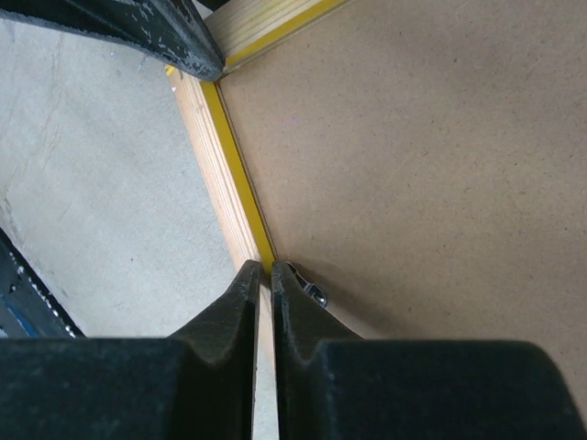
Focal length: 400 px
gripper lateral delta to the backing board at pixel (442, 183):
Right by 5.1 cm
